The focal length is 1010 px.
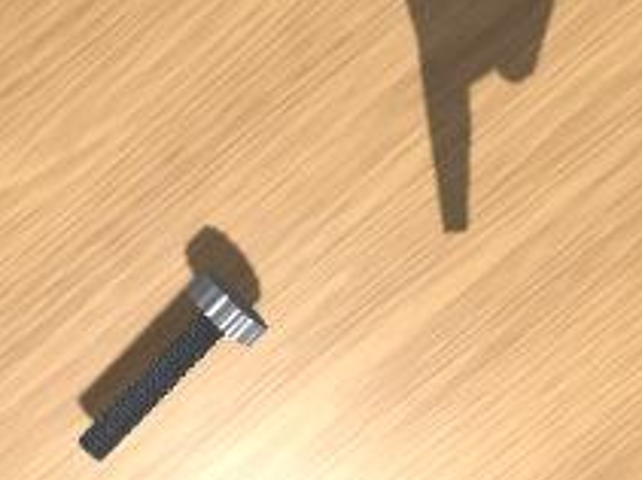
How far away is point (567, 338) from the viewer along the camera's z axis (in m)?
0.247

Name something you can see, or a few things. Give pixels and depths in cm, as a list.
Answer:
- bolt (177, 360): 22.3 cm

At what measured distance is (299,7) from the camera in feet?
0.739

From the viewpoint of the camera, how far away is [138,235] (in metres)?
0.230

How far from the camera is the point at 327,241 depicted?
23.6cm

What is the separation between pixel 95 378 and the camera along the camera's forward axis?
0.770ft
